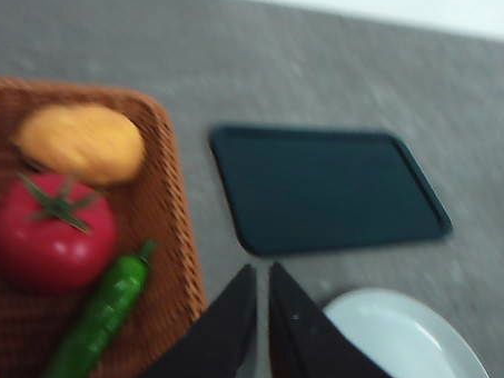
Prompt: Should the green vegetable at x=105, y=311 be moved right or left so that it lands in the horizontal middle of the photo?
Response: right

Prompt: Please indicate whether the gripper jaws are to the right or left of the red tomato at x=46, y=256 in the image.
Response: right

